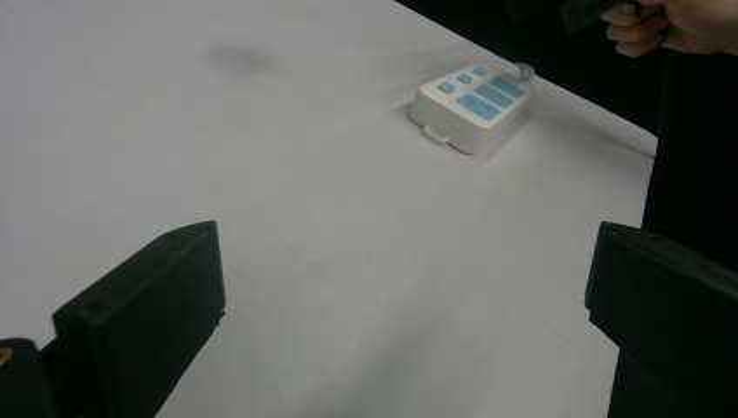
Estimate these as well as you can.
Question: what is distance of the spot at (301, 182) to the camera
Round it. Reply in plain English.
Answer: Estimated at 9 in.

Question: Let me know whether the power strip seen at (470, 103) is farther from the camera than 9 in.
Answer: Yes.

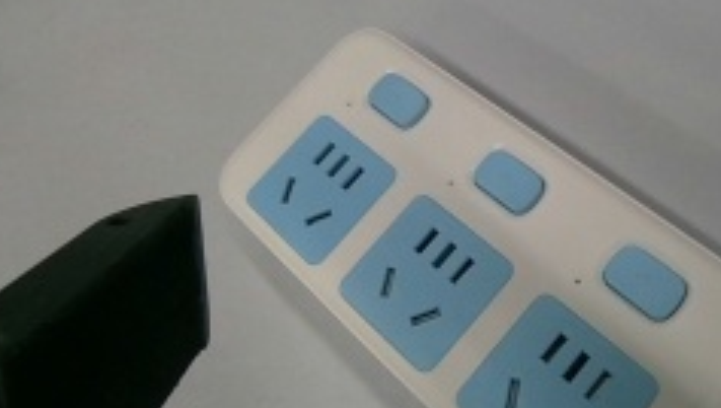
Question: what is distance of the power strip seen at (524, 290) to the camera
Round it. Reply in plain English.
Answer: Estimated at 6 in.

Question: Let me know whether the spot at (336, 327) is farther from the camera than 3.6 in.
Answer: Yes.

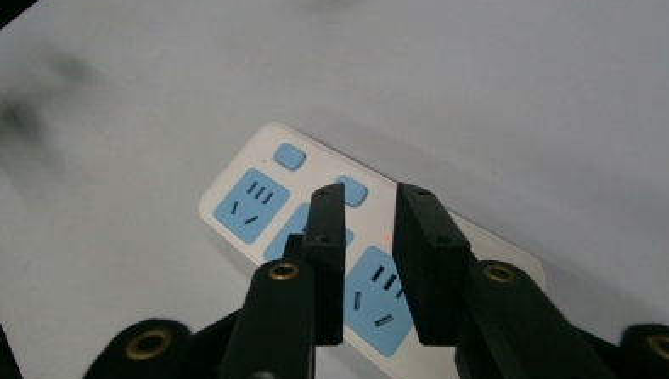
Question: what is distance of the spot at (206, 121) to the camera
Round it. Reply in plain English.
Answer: Estimated at 11 in.

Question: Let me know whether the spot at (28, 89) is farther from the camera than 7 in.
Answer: Yes.

